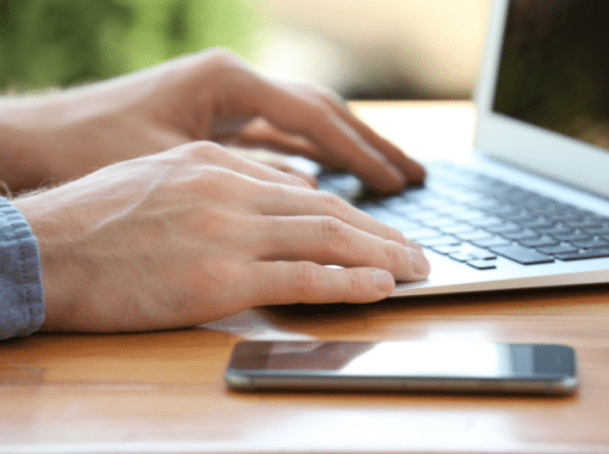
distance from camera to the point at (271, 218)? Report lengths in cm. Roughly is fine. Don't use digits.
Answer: Forty-four centimetres.
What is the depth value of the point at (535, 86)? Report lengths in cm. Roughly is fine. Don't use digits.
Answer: Sixty-four centimetres.
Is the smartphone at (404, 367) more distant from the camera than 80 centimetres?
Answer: No.
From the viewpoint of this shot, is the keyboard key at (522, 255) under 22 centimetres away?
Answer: No.
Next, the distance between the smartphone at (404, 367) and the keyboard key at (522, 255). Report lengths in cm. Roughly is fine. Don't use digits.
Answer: Eleven centimetres.
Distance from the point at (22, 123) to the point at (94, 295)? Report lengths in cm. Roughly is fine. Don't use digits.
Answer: Twenty-three centimetres.
